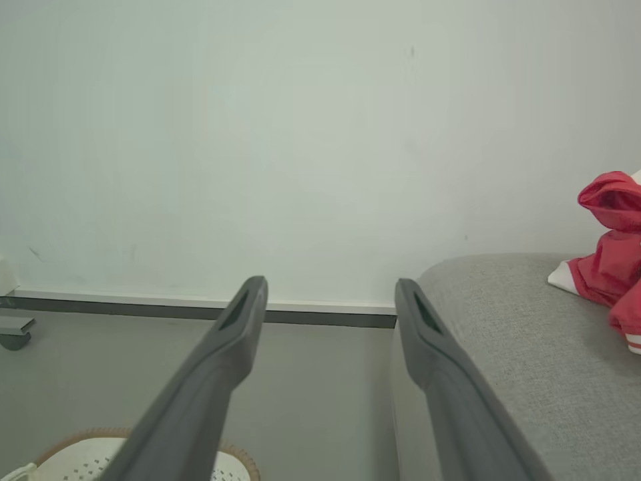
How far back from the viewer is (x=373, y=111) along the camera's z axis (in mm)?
603

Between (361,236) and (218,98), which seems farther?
(361,236)

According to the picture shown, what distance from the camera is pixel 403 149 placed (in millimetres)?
623

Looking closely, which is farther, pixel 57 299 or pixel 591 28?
pixel 57 299

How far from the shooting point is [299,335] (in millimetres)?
802

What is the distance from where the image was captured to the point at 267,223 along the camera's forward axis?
0.723m

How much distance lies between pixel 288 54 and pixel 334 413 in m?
0.659

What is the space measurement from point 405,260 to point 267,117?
0.412 metres

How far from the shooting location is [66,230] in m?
0.786

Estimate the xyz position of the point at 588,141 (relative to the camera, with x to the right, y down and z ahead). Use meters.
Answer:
(0.492, -0.184, 0.575)

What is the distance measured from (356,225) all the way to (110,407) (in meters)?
0.618

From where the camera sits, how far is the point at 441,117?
1.943 ft

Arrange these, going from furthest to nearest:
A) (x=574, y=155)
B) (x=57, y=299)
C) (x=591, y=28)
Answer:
(x=57, y=299) → (x=574, y=155) → (x=591, y=28)

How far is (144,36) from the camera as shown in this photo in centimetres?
59.4

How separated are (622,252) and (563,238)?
0.463 meters

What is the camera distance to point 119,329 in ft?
2.725

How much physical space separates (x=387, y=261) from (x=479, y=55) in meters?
0.417

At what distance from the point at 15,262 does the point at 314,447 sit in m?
0.897

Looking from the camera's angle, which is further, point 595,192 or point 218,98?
point 218,98

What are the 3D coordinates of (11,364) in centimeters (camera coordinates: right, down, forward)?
(-71.6, 28.5, 72.5)

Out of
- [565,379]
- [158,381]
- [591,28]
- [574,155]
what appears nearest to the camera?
[565,379]

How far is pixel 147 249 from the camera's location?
78.4 centimetres

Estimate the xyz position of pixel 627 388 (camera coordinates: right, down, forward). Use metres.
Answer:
(0.233, 0.111, 0.219)
